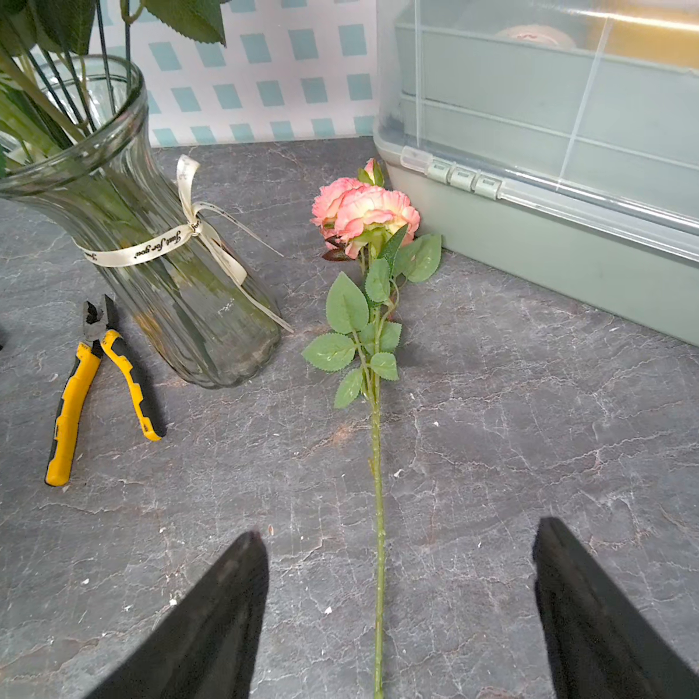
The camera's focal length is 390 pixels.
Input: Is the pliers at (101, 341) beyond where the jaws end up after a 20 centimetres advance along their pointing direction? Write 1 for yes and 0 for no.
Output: 1
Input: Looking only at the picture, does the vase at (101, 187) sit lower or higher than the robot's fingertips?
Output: higher
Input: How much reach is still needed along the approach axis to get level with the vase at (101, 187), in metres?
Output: 0.144
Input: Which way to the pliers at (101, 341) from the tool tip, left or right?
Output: left
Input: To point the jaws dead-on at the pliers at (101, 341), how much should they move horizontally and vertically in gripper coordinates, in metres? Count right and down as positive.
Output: -0.283, 0.082
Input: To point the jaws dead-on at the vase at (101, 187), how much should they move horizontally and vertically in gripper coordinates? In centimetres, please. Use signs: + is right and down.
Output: -14.9, -6.3
